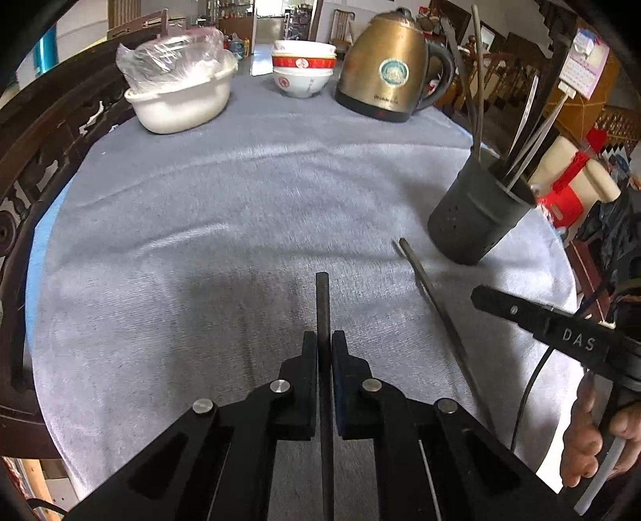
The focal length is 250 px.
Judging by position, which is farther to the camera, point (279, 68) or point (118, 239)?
point (279, 68)

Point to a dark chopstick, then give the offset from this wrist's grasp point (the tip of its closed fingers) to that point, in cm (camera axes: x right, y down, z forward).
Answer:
[323, 305], offset (0.2, -1.9, 0.4)

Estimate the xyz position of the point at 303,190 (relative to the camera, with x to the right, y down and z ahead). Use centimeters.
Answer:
(-1.6, -8.7, 24.3)

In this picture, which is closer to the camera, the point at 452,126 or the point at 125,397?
the point at 125,397

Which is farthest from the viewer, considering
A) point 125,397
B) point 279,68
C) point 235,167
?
point 279,68

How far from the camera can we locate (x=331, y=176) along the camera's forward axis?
0.856 feet

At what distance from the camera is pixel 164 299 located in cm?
16.5

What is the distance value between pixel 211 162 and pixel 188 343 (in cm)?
20.9

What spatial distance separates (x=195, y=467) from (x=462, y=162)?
19.50 inches

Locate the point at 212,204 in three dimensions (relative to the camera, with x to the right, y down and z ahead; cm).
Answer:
(-10.5, -7.0, 21.8)

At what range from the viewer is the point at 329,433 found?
11.6 cm

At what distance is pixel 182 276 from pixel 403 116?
1.462 feet

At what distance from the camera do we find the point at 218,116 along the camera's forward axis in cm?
31.1

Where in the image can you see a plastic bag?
[171,65]

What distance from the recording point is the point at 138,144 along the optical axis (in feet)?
0.84

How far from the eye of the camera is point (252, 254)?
19.7cm

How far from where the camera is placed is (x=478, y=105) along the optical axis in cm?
13.8

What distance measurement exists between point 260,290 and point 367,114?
375mm

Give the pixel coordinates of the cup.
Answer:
(477, 217)

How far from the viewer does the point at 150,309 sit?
15.9 cm

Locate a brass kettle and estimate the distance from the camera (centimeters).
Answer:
(389,68), 28.5 centimeters
